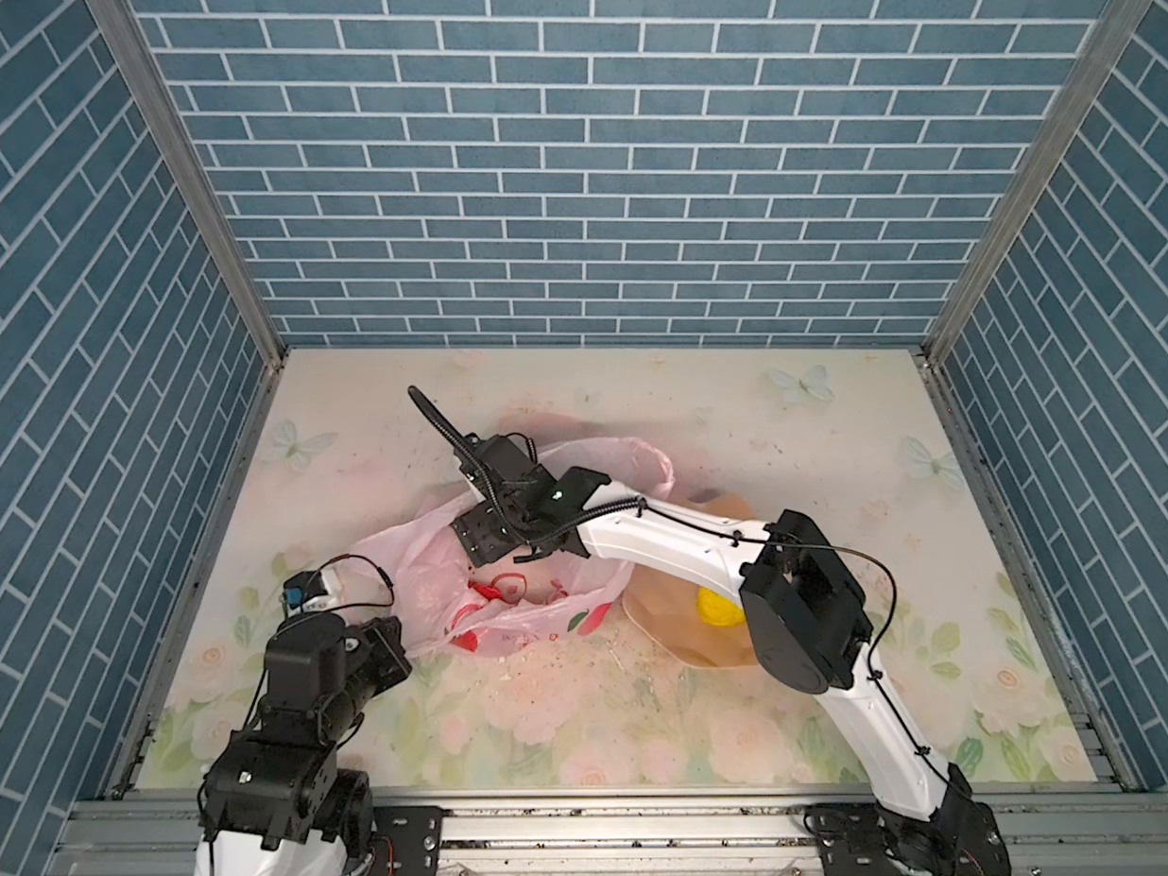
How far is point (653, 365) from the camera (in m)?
1.222
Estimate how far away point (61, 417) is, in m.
0.756
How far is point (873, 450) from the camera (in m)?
1.109
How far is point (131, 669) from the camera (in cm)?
87.9
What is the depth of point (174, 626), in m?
0.962
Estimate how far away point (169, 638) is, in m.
0.950
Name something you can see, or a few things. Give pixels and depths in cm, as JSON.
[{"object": "aluminium base rail", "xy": [124, 845], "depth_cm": 76.3}]
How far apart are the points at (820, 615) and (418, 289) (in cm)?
85.0
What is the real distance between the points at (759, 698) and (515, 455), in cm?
44.0
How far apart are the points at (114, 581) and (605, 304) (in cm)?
80.4
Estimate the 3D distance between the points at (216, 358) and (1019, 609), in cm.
123.2
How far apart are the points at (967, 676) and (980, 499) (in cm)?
30.5
